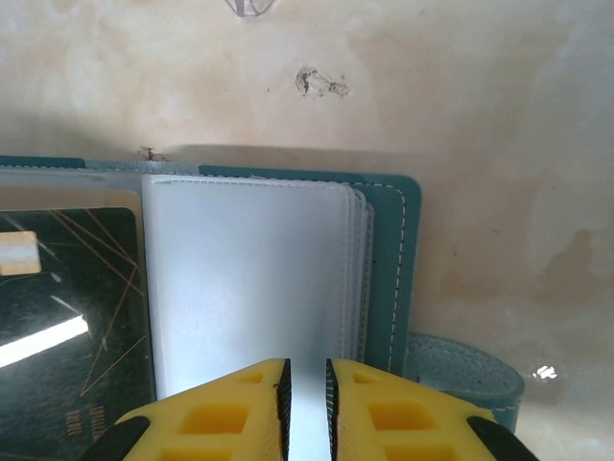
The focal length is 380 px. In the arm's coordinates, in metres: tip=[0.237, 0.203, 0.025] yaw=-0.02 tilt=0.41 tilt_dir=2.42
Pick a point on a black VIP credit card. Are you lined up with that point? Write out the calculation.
Black VIP credit card: pixel (75, 348)
Where the gripper would land: (313, 370)
Offset right in the picture ≈ -0.061 m
Offset up in the picture ≈ 0.004 m
Picture right, in the arm's axes = (cos(yaw), sin(yaw)) = (cos(-0.02), sin(-0.02)) = (1.000, -0.020)
Picture up, in the arm's axes = (-sin(yaw), cos(yaw)) = (0.020, 1.000)
Move = offset right · picture right + offset up · picture up = -0.061 · (1.000, -0.020) + 0.004 · (0.020, 1.000) = (-0.061, 0.005) m
New position = tip + move = (0.237, 0.203) + (-0.061, 0.005) = (0.176, 0.208) m
Length of the move = √((-0.061)² + 0.005²) = 0.061 m
Lined up (within 0.02 m)? 0.061 ≥ 0.02, so no
